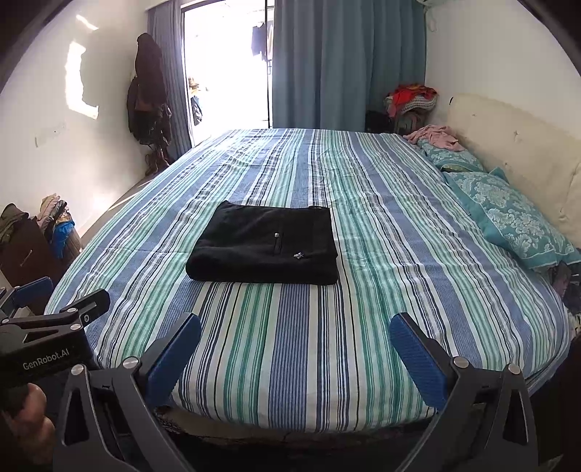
Prompt: Which side of the image centre is crowded by the teal patterned pillow at (x=483, y=199), left or right? Return JSON.
Response: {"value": "right"}

Prompt: If you faced the camera, which of your ears, left or right, would be nearer to the teal patterned pillow at (x=483, y=199)? Return JSON.
Response: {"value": "left"}

